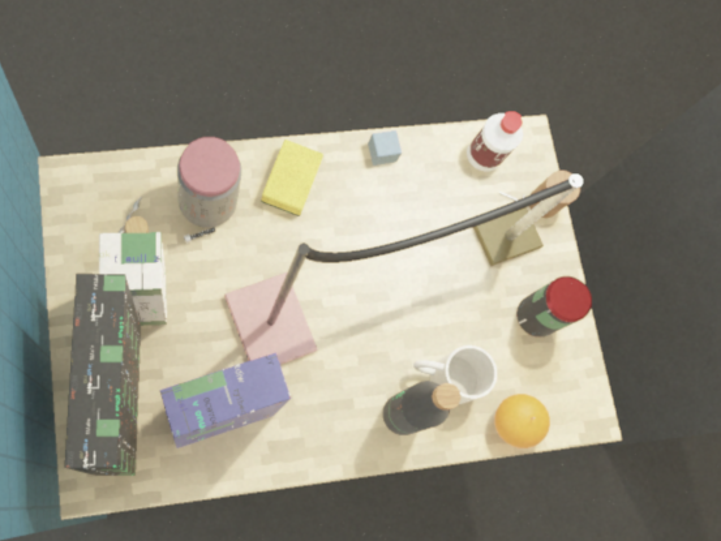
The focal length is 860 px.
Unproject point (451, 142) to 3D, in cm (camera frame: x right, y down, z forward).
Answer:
(14.4, -20.3, 138.0)

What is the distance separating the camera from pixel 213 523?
1781 millimetres

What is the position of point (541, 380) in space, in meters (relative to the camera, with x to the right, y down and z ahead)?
(0.267, 0.162, 1.307)

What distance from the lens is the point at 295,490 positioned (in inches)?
72.03

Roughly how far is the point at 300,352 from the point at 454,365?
9.03 inches

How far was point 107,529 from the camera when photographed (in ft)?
5.700

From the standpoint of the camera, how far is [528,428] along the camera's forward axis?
121.2 centimetres

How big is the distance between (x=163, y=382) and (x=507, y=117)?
624 millimetres

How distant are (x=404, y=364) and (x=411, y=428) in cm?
14.0

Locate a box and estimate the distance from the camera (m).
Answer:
[103,377], 0.889 m

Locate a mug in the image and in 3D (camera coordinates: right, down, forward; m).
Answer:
(463, 372), at (0.150, 0.149, 1.283)

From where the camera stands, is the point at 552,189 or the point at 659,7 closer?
the point at 552,189

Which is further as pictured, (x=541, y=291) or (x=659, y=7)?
(x=659, y=7)

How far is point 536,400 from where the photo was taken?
123.5cm

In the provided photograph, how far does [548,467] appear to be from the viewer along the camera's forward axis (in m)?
1.947

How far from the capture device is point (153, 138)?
1969mm

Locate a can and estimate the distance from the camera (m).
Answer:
(554,307), 1.208 m

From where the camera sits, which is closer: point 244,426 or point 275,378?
point 275,378

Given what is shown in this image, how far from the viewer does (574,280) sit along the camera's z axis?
1.223 metres

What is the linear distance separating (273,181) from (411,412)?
0.404m
